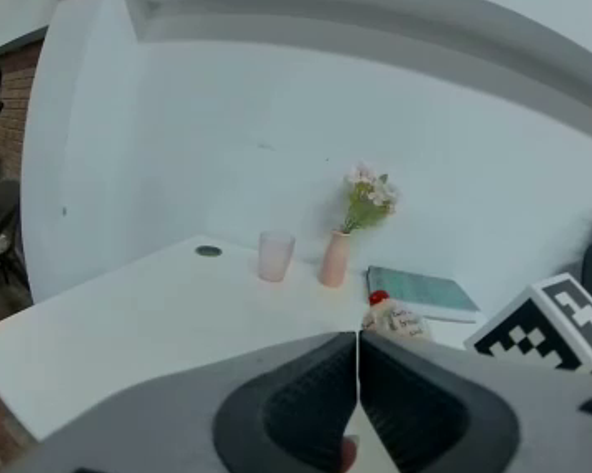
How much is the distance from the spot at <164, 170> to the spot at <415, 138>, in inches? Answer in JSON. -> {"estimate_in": 29.8}
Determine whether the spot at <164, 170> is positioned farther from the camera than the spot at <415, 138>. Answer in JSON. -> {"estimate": true}
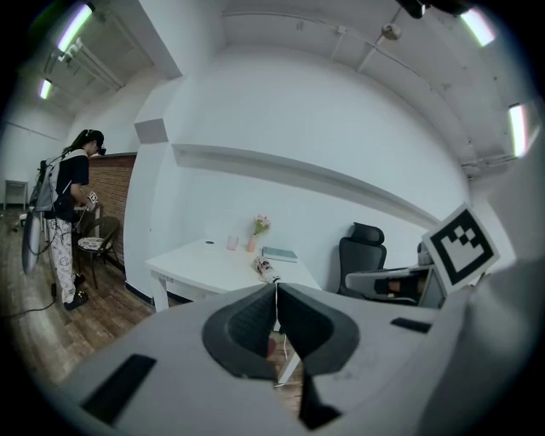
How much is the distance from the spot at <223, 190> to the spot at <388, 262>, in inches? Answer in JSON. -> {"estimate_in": 71.5}
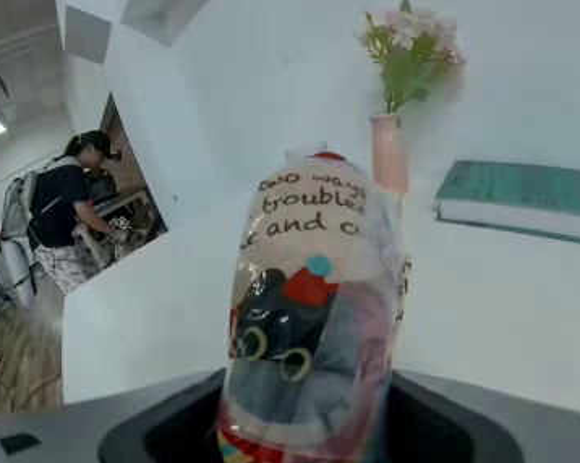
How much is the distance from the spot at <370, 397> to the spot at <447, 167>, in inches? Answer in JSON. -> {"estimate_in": 17.6}
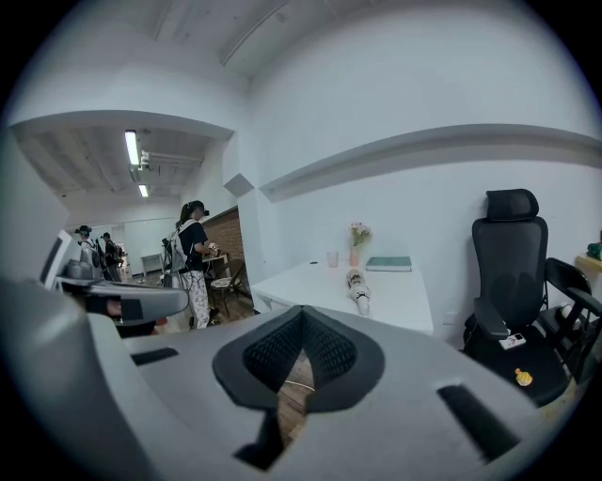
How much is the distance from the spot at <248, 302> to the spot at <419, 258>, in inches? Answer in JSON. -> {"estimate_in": 84.8}
